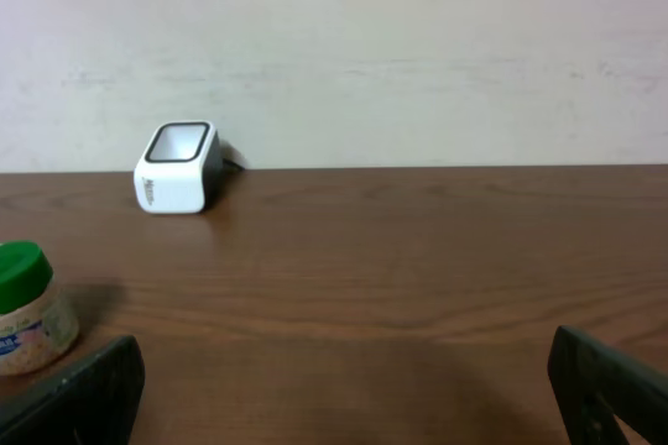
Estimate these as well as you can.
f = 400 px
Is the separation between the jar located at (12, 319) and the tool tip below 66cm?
yes
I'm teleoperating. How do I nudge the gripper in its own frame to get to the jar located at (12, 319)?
left by 23.0cm, down by 10.7cm, forward by 15.1cm
